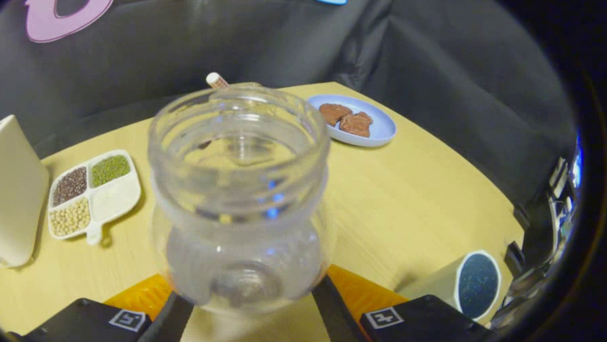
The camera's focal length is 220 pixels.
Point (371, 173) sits 36 centimeters from the camera.
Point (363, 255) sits 23 centimeters from the camera.
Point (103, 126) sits 39 centimeters from the camera.
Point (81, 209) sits 16 centimeters from the camera.
